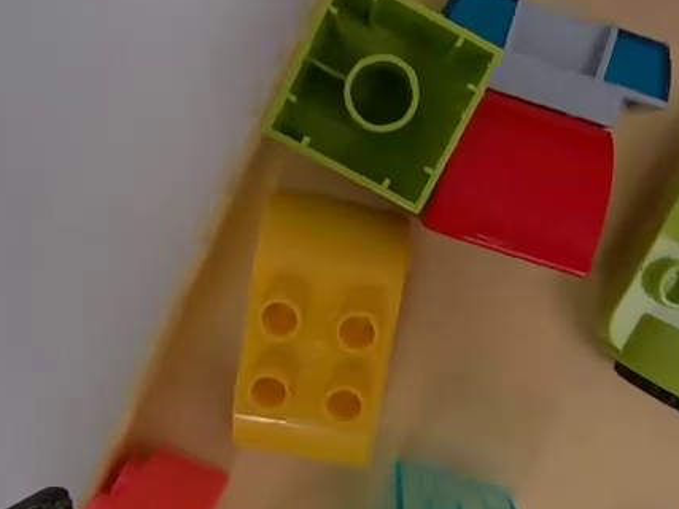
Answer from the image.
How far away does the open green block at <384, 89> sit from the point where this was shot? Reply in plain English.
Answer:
Somewhere near 11.7 centimeters.
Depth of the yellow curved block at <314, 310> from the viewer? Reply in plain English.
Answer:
About 13.3 centimeters from the camera.
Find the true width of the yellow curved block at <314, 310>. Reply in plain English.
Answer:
About 3.1 centimeters, judging by the image.
